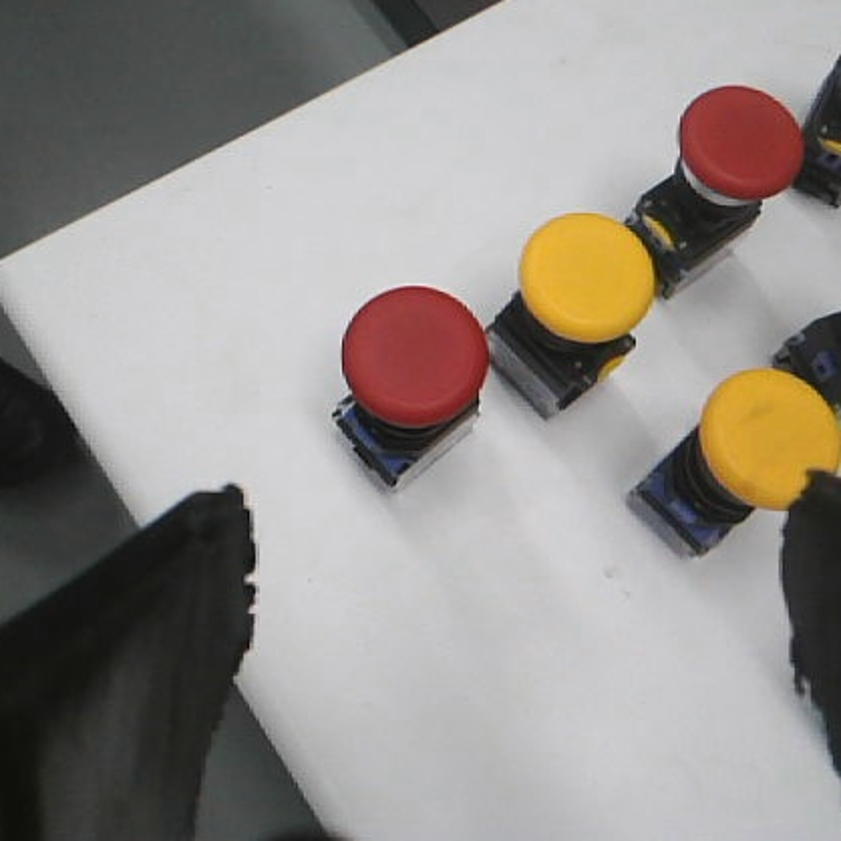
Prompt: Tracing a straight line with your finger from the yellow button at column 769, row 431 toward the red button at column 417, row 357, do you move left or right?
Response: Left

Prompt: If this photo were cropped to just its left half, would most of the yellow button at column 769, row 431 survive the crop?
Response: No

